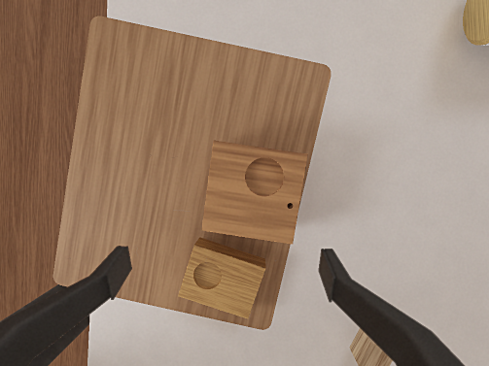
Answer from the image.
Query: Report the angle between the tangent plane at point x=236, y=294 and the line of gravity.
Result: About 90 deg.
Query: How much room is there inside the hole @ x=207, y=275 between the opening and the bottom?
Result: About 0.006 metres.
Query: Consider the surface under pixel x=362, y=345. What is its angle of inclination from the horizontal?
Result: About 90 deg.
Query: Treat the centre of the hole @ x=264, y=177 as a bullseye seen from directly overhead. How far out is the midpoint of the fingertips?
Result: About 0.035 metres.
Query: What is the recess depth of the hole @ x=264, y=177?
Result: About 0.006 metres.
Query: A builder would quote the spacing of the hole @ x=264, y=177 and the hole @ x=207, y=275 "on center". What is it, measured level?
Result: About 0.122 metres.
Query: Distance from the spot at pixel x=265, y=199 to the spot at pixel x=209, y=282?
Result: About 0.119 metres.
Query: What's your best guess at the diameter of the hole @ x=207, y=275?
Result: About 0.030 metres.
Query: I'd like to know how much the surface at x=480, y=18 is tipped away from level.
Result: About 90 deg.
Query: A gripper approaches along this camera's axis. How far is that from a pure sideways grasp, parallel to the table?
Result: About 84 deg.
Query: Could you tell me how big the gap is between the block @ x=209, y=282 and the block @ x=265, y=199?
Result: About 0.027 metres.
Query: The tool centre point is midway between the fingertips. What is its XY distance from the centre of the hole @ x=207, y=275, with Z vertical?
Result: About 0.088 metres.
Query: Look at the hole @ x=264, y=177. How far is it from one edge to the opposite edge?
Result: About 0.035 metres.
